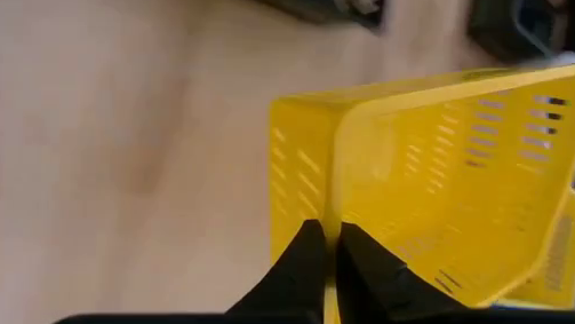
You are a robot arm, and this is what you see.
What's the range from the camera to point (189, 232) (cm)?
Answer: Measured from the camera, point (189, 232) is 21.7 cm away.
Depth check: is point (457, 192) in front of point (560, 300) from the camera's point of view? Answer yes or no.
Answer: Yes.
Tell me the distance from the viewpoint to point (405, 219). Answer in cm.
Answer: Point (405, 219) sits 21.0 cm from the camera.
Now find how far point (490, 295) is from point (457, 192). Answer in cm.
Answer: A string stretched from point (457, 192) to point (490, 295) would measure 6.0 cm.
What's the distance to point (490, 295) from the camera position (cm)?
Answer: The camera is separated from point (490, 295) by 17.8 cm.
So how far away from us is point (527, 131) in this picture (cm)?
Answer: Seen from the camera, point (527, 131) lies at a depth of 19.3 cm.
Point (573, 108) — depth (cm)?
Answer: From the lens, point (573, 108) is about 18.0 cm away.
